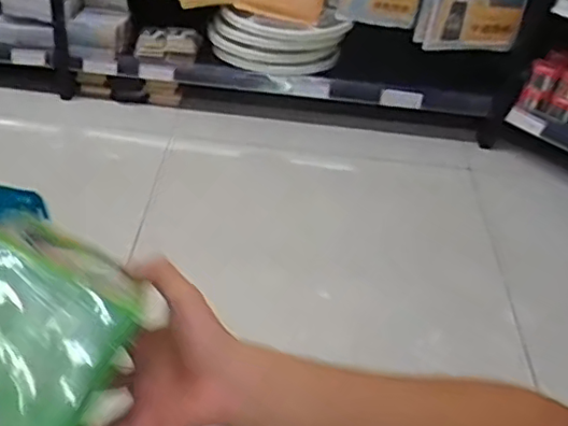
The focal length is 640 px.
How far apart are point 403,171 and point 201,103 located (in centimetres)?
56.2

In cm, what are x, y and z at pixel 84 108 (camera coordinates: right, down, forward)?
(-55.0, -28.8, 171.7)

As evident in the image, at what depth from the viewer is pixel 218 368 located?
0.421 meters

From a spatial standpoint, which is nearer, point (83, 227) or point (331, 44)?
point (331, 44)

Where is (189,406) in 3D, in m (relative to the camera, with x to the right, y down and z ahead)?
(-0.063, 0.129, 0.413)

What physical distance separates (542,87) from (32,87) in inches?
50.76

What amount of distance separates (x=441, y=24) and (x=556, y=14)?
0.802 ft

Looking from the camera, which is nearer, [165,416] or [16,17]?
[165,416]

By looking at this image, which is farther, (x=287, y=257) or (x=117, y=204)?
(x=117, y=204)

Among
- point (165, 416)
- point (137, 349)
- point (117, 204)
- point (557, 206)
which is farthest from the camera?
point (117, 204)

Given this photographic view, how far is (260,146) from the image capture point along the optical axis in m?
1.763

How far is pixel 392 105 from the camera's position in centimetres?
172.6

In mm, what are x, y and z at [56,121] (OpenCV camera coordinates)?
(-658, -266, 1790)

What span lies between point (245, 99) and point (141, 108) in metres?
0.287

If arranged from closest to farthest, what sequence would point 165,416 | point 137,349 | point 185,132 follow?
point 165,416
point 137,349
point 185,132

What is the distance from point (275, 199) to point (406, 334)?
1.733 feet

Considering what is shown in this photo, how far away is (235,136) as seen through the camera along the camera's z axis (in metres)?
1.769

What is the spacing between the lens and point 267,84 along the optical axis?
1720mm

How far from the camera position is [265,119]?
1.745m

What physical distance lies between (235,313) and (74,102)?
80.6cm

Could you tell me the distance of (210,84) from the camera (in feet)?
5.564

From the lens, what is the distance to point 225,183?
182.4 centimetres

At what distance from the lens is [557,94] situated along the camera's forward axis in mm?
1614
